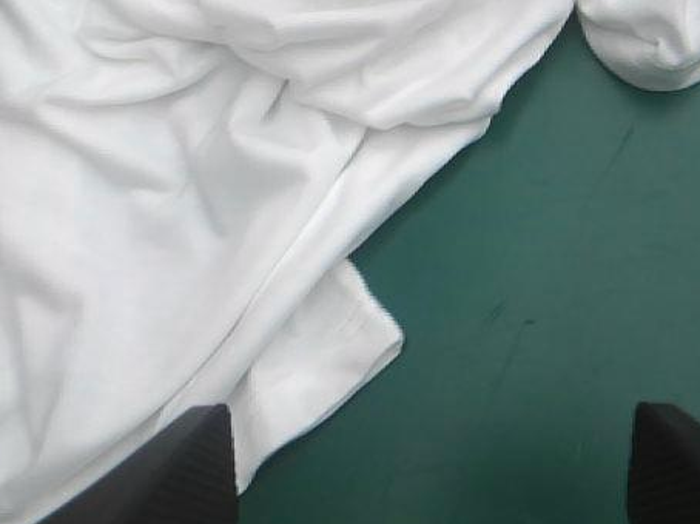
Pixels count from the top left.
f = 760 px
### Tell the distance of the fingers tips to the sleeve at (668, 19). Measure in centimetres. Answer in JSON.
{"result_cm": 22.4}

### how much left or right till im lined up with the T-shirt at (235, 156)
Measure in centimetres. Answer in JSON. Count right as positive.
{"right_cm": -7.8}

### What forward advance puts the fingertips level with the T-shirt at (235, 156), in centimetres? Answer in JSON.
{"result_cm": 20.6}

